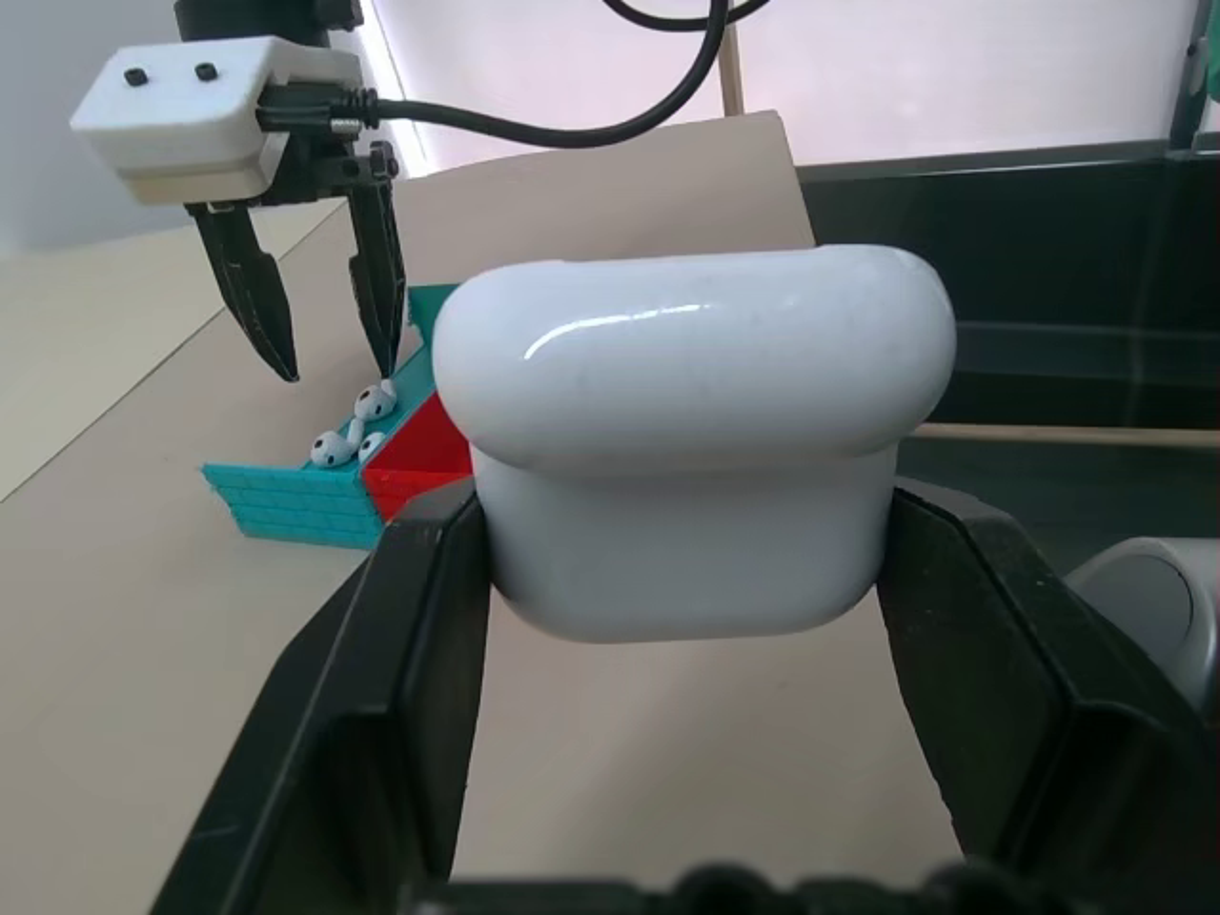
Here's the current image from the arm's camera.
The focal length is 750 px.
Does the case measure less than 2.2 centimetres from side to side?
No

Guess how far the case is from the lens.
~7.3 centimetres

